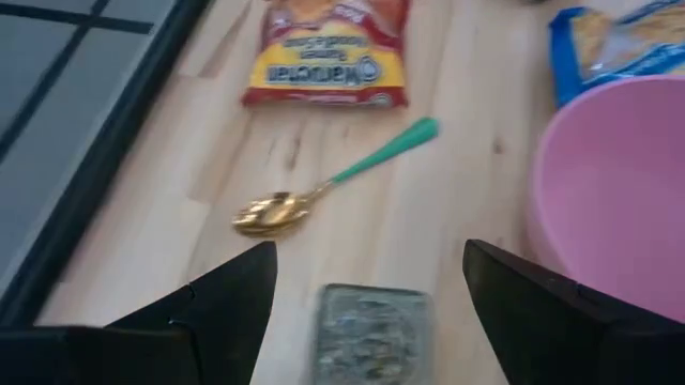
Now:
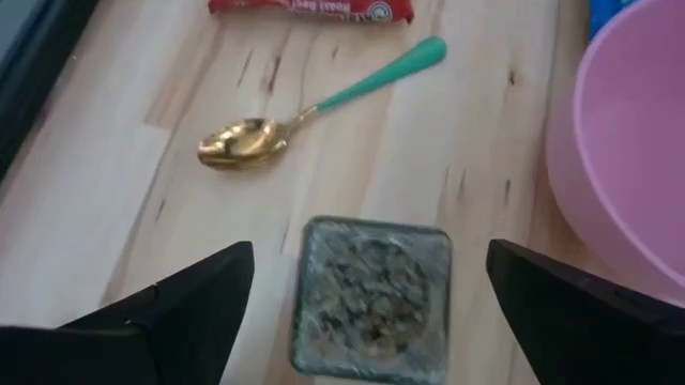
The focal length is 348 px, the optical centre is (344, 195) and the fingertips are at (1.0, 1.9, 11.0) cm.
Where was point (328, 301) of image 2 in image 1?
[341, 348]
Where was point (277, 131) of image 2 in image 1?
[299, 202]
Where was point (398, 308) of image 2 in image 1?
[394, 353]
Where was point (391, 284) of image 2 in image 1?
[388, 335]
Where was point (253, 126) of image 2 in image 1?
[278, 200]
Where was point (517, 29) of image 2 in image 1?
[500, 105]
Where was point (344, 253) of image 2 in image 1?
[351, 312]
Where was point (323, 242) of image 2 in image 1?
[335, 304]
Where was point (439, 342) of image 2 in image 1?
[426, 380]
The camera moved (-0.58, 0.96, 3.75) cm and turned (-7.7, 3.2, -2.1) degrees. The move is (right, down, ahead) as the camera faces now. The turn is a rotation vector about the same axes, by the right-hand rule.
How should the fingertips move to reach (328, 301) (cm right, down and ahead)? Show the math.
Match in image 1: (341, 348)
Lens distortion: small, but there's too little parallax to triangulate reliably
Depth ≈ 9.4 cm
Right of the camera = (x − centre x) × depth / focal length = (328 − 344) × 9.4 / 348 = -0.4 cm
Down from the camera = (y − centre y) × depth / focal length = (301 − 195) × 9.4 / 348 = 2.9 cm
From the fingertips = (right, down, depth) − fingertips = (-0.4, 2.9, 9.4) − (1.0, 1.9, 11.0) = (-1.4, 1.0, -1.6) cm
Between the fingers? yes
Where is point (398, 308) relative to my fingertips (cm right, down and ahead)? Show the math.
Match in image 1: (394, 353)
Lens distortion: small
Corrected for the turn = (394, 353) rotated by (7.7, -3.2, 2.1) degrees = (368, 300)
Parallax in x = 368 − 398 = -30 px
Pixels from centre = 368 − 344 = 24 px
Depth = (focal length × move right − pixels from centre × move ahead) / parallax = (348 × (-0.58) − 24 × 3.75) / (-30) = (-201.84 − 90) / (-30) = -291.84 / (-30) = 9.7 cm
Right of the camera = (x − centre x) × depth / focal length = (398 − 344) × 9.7 / 348 = 1.5 cm
Down from the camera = (y − centre y) × depth / focal length = (308 − 195) × 9.7 / 348 = 3.1 cm
From the fingertips = (right, down, depth) − fingertips = (1.5, 3.1, 9.7) − (1.0, 1.9, 11.0) = (0.5, 1.2, -1.3) cm
Between the fingers? yes
